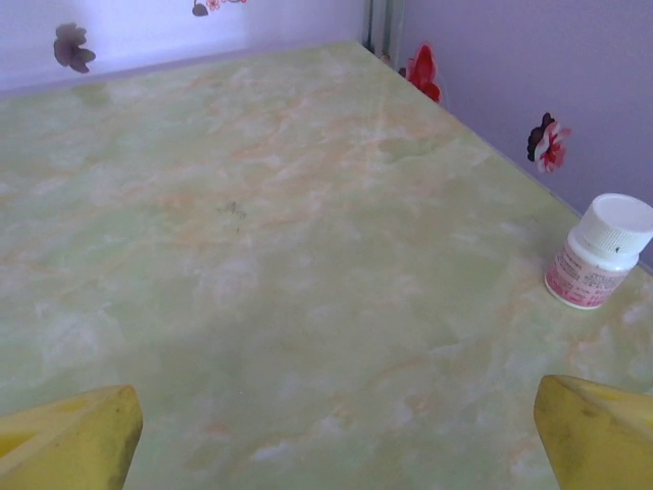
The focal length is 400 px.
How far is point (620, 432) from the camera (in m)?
0.071
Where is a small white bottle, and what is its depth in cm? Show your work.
Location: (602, 249)
Endpoints: (565, 304), (635, 199)
Size in pixels = sqrt((635 - 565)^2 + (304 - 199)^2) = 126 px
Real size ≈ 5.6 cm
Depth = focal length * real size / size in pixels = 400 * 5.6 / 126 = 17.8 cm
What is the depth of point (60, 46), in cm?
35.7
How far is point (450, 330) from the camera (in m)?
0.184
